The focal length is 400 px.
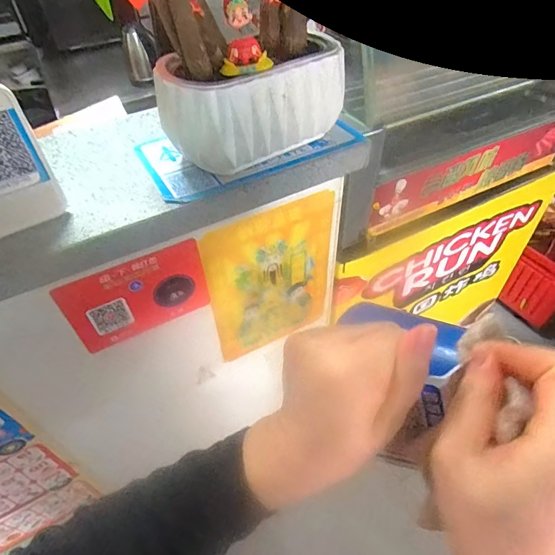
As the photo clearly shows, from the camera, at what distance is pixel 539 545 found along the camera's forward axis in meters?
0.171

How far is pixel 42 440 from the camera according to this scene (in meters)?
0.553

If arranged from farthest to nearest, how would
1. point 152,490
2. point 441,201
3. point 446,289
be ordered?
point 446,289
point 441,201
point 152,490

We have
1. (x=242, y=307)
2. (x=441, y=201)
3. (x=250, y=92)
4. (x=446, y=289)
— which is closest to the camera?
(x=250, y=92)

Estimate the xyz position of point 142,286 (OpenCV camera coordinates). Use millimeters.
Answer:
(-157, 10, 459)

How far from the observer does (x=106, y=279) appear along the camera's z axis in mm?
428

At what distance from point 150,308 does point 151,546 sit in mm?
280

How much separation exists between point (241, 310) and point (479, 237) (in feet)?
1.884

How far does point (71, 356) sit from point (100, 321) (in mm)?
85

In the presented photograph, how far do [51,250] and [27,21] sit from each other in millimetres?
2266

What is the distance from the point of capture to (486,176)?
0.741m

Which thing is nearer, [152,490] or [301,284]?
[152,490]

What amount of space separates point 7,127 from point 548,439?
43.1 centimetres

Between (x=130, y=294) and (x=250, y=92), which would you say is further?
(x=130, y=294)

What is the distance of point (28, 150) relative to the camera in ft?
1.147

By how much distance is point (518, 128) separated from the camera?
2.292ft

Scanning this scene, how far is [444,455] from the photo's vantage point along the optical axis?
0.197m

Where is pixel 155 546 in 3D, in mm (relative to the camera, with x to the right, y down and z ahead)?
(-78, 172, 254)

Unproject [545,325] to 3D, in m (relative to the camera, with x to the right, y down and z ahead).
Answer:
(1.136, 0.204, 1.677)

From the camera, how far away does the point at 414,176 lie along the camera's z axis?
0.640 meters

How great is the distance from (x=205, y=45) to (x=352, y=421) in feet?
1.113

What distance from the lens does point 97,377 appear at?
0.552 m

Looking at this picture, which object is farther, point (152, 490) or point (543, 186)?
point (543, 186)
